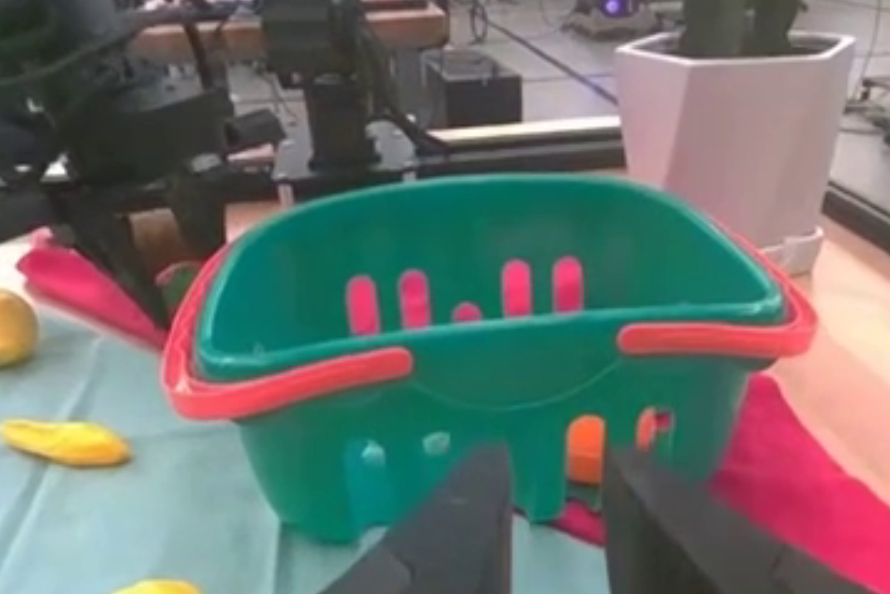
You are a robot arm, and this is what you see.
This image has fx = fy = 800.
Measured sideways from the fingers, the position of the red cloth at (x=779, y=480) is 11.3 cm right.
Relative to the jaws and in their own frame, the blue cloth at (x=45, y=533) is 19.8 cm left, 13.7 cm down and 18.8 cm forward.
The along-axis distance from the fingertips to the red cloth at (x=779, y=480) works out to 20.2 cm.
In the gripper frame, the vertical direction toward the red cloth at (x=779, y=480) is down.
